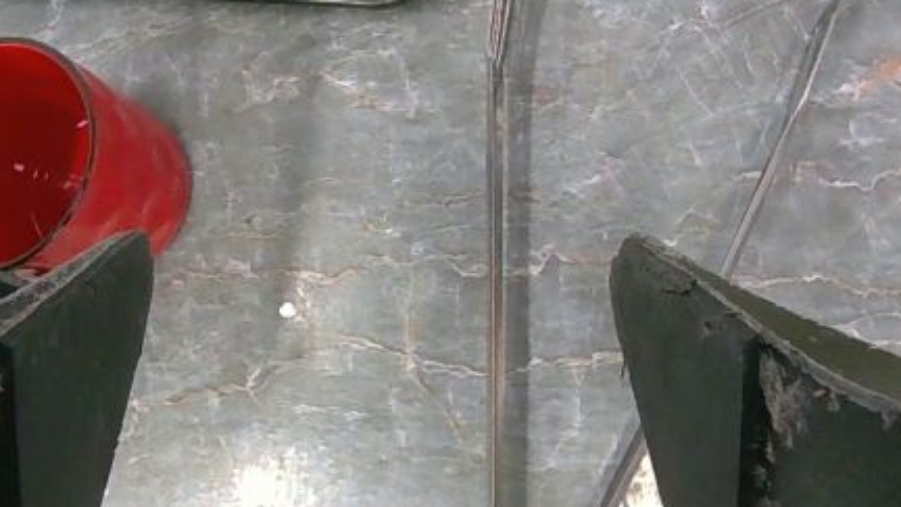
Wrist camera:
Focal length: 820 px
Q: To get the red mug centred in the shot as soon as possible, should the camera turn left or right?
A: Left
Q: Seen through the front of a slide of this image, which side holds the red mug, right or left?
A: Left
